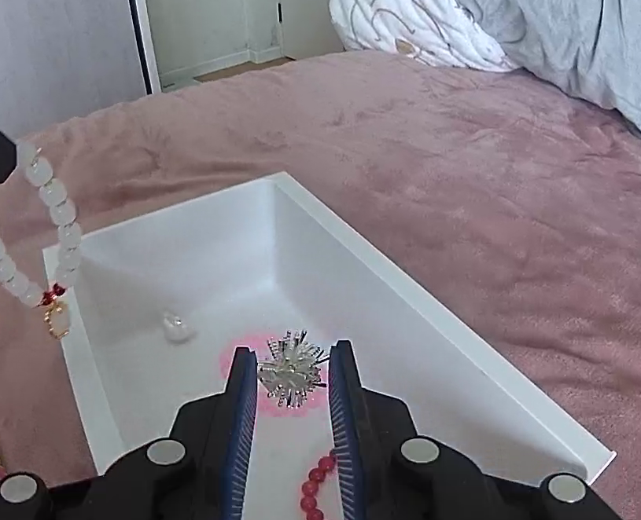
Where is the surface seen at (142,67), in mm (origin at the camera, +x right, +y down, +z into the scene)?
(-646, -701, 1583)

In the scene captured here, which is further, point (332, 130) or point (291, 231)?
point (332, 130)

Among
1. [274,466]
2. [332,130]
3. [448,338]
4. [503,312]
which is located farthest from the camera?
[332,130]

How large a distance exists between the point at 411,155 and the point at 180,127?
0.276 m

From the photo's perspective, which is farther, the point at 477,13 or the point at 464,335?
the point at 477,13

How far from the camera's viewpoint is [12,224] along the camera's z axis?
16.43 inches

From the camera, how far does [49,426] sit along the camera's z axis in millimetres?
276

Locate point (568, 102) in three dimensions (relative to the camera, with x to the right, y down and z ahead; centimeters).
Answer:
(40.5, -24.9, 68.1)

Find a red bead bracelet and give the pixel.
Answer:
(318, 495)

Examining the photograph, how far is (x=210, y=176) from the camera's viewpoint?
49.9cm

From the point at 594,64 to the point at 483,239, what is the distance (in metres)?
0.385

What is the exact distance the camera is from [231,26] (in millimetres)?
2286

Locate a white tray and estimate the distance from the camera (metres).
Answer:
[413, 335], 0.250 metres

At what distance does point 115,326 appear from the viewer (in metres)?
0.339

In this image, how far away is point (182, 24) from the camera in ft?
6.922

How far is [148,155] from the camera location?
511mm

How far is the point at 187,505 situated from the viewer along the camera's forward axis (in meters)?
0.068

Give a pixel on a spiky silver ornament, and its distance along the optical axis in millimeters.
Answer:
[290, 369], 120 millimeters

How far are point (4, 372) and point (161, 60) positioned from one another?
220.3 cm

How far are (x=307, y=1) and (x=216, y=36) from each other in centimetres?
51.6
